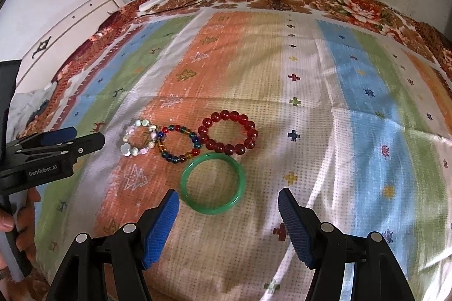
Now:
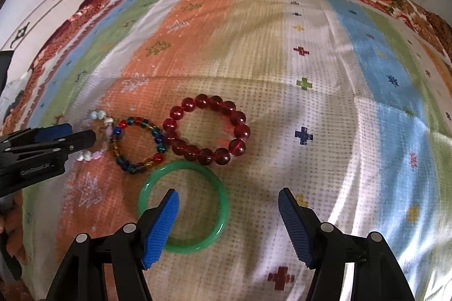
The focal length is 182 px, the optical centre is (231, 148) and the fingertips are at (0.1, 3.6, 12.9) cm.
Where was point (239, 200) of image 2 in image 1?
[252, 176]
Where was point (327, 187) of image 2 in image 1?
[310, 167]
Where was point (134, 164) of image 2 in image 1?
[177, 156]
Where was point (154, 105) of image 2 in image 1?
[189, 117]
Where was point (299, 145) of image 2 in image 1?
[291, 141]
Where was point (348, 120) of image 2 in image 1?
[326, 124]
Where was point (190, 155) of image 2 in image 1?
[218, 149]
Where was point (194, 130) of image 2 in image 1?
[220, 133]
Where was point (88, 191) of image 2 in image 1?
[134, 178]
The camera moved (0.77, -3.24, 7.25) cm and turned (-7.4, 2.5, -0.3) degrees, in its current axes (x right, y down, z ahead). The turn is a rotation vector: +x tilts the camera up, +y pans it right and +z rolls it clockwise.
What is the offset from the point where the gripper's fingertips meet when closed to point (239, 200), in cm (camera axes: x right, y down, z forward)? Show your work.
In image 1: (252, 176)
Lens distortion: small
With the camera's turn undone = (252, 176) rotated by (7.4, -2.5, 0.3) degrees = (244, 152)
Parallax in y = 152 - 200 = -48 px
Pixels from centre = 152 - 148 = 4 px
Depth = (focal length * move down - pixels from centre * move ahead) / parallax = (182 * (-3.24) - 4 * 7.25) / (-48) = (-589.68 - 29) / (-48) = -618.68 / (-48) = 12.9 cm
Right of the camera = (x - centre x) * depth / focal length = (239 - 231) * 12.9 / 182 = 0.6 cm
Down from the camera = (y - centre y) * depth / focal length = (200 - 148) * 12.9 / 182 = 3.7 cm
Offset = (right, down, depth) - fingertips = (0.6, 3.7, 12.9) - (0.1, 3.6, 12.9) = (0.5, 0.1, 0.0) cm
Between the fingers? yes
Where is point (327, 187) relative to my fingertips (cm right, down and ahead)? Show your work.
In image 1: (310, 167)
Lens distortion: too large to triangulate
Depth ~ 12.4 cm
Right of the camera ~ 7.4 cm
Down from the camera ~ 3.1 cm
Offset = (right, down, depth) - fingertips = (7.4, 3.1, 12.4) - (0.1, 3.6, 12.9) = (7.3, -0.5, -0.5) cm
Between the fingers? no
